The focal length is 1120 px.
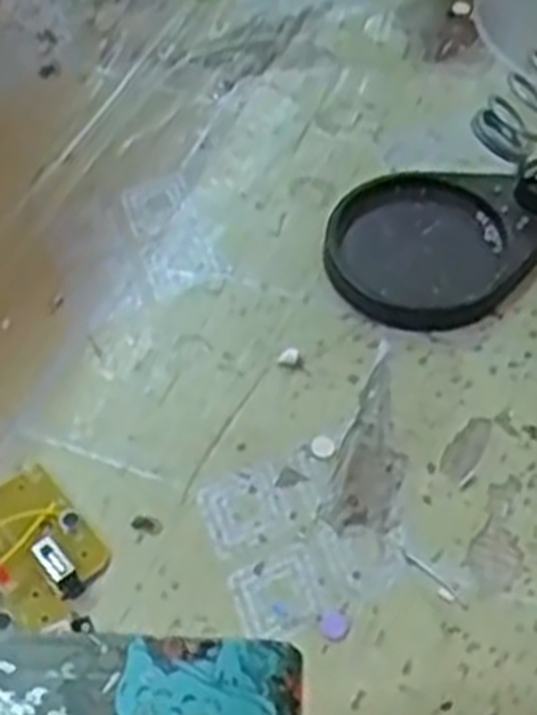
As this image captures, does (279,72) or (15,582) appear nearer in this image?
(15,582)

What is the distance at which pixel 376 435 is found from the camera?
1.160 ft

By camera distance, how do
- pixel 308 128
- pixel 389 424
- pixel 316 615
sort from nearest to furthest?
pixel 316 615 → pixel 389 424 → pixel 308 128

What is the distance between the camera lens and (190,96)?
45.3 centimetres

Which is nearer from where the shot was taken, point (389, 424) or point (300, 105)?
point (389, 424)

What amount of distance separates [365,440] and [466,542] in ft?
0.151

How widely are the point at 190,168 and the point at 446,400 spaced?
140 mm

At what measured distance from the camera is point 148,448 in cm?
35.3

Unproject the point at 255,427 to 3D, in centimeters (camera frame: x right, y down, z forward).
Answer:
(-0.4, 2.2, 35.6)

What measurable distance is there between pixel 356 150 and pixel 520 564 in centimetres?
18.1

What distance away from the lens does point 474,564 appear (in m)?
0.325

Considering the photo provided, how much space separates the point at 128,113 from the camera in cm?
44.7

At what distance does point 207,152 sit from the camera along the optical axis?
1.423ft

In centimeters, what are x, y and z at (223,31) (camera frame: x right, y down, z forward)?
(-1.9, -14.1, 47.9)

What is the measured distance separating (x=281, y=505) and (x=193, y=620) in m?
0.044

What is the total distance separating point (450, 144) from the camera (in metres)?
0.431

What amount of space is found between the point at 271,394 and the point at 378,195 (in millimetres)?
93

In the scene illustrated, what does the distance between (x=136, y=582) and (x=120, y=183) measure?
16.4cm

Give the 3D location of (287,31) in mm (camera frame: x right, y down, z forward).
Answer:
(8, -141, 478)

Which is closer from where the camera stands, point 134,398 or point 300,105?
point 134,398

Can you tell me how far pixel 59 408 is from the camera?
0.362 m

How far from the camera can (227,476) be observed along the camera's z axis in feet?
1.137

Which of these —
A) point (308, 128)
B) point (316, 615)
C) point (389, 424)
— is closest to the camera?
point (316, 615)
